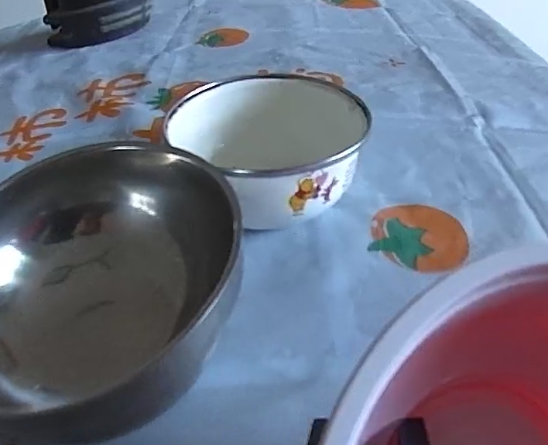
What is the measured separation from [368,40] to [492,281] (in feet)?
1.46

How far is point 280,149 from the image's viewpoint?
0.29 metres

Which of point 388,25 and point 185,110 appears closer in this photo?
point 185,110

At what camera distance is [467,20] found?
58.1 cm

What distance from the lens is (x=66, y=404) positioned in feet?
0.36

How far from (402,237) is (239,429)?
130 mm

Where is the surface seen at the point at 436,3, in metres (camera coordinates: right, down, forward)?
(0.227, -0.346, 0.640)

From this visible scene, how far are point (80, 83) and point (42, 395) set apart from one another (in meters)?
0.34

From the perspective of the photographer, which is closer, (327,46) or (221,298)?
(221,298)

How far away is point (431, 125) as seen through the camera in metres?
0.33

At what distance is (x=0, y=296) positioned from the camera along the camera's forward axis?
172 millimetres

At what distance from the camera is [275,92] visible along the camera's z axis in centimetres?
27.9

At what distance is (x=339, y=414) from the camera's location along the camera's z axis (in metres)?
0.07

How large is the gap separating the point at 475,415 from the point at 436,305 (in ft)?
0.20

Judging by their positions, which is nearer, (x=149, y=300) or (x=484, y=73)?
(x=149, y=300)

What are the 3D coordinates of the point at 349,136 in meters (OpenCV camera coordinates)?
(0.038, -0.046, 0.245)

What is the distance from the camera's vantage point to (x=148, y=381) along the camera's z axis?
120 mm

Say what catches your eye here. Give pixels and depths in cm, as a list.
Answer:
- wide stainless steel bowl [80,280]: 18.1 cm
